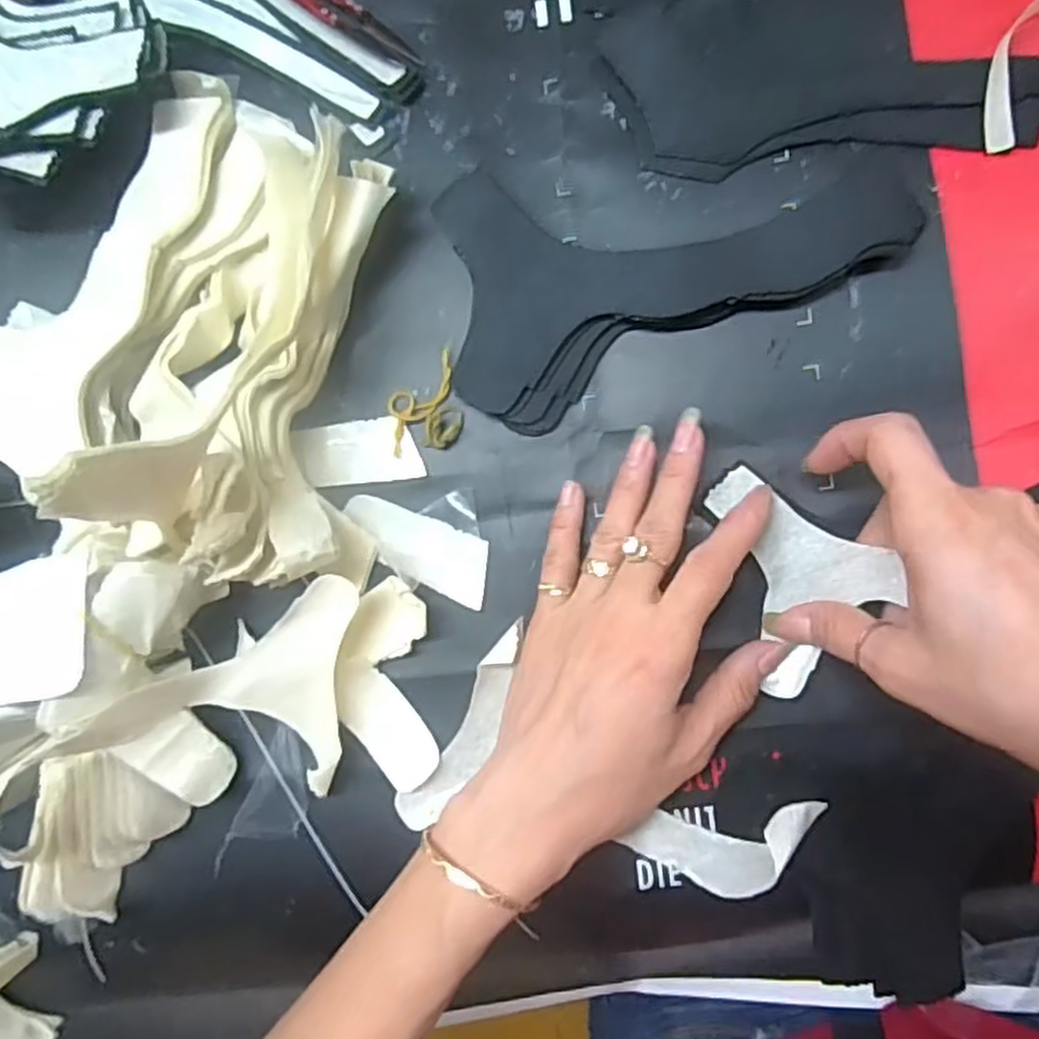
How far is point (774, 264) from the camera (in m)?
0.310
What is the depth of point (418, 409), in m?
0.323
